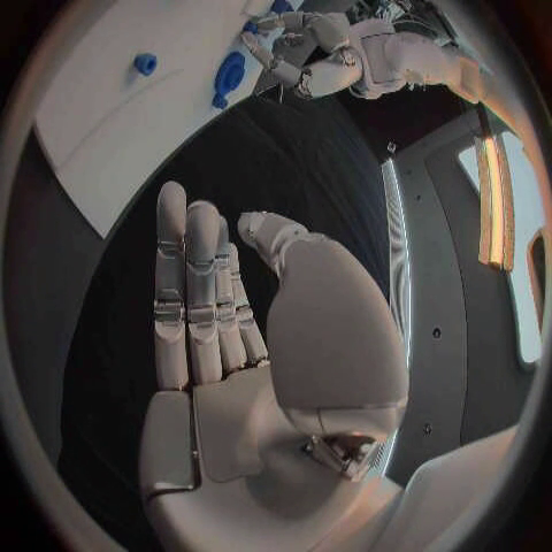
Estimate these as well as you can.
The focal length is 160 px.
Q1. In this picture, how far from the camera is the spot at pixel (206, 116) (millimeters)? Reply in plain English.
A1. I'd estimate 195 millimeters.

